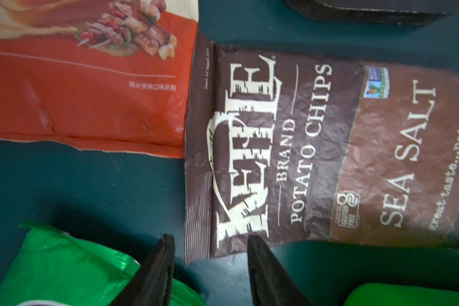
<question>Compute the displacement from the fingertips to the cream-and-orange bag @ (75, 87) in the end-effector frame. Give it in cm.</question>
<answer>Left by 9.0 centimeters; up by 7.1 centimeters; forward by 5.6 centimeters</answer>
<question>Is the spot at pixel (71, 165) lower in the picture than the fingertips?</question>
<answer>No</answer>
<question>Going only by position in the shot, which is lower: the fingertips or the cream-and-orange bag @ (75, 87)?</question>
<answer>The fingertips</answer>
